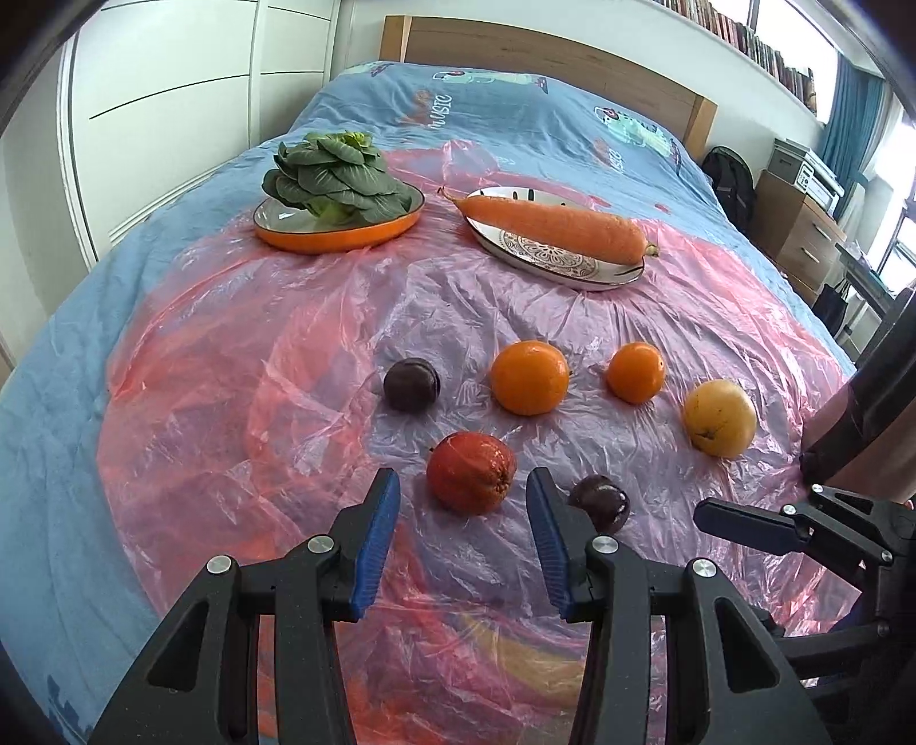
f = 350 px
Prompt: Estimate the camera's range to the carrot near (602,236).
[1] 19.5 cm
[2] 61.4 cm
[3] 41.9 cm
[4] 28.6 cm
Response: 4

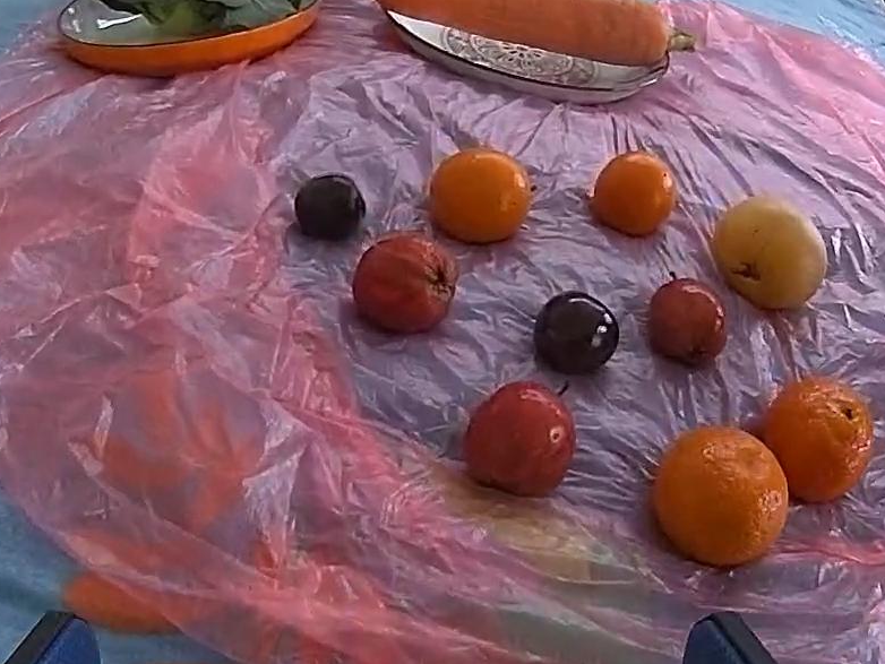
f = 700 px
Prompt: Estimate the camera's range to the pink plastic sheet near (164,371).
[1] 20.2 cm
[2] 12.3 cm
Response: 1

